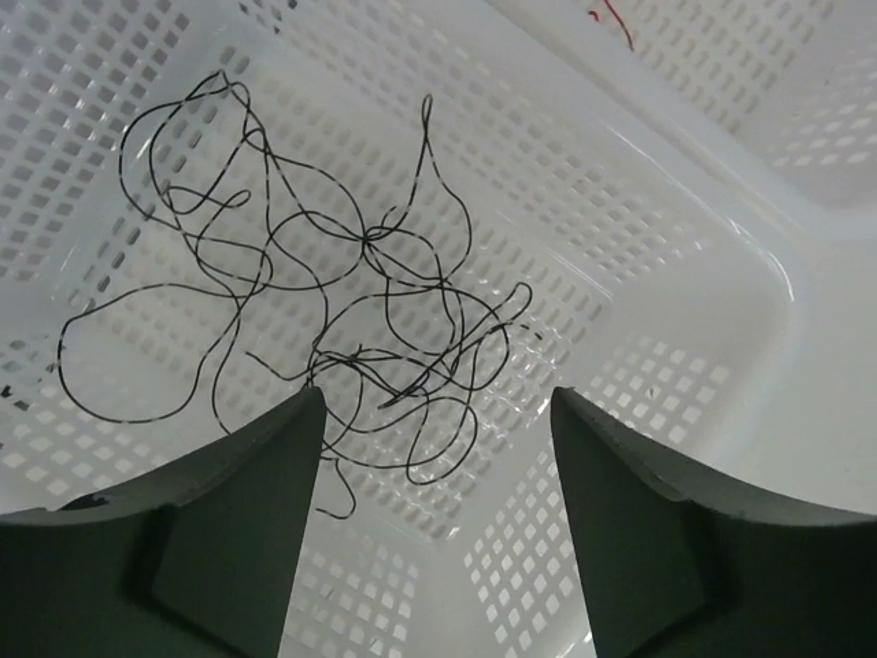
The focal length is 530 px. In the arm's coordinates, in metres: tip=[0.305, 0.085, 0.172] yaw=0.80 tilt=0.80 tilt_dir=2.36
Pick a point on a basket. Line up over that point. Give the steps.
Basket: pixel (665, 314)
Where the gripper would land: (417, 347)
Offset right in the picture ≈ 0.125 m
Offset up in the picture ≈ 0.022 m
Picture right, in the arm's axes = (cos(yaw), sin(yaw)) = (cos(0.80), sin(0.80)) = (0.697, 0.717)
Picture up, in the arm's axes = (-sin(yaw), cos(yaw)) = (-0.717, 0.697)
Move = offset right * picture right + offset up * picture up = 0.125 * (0.697, 0.717) + 0.022 * (-0.717, 0.697) = (0.071, 0.105) m
New position = tip + move = (0.305, 0.085) + (0.071, 0.105) = (0.376, 0.190) m
Length of the move = sqrt(0.071^2 + 0.105^2) = 0.127 m
Already lined up (within 0.02 m)? 0.127 >= 0.02, so no
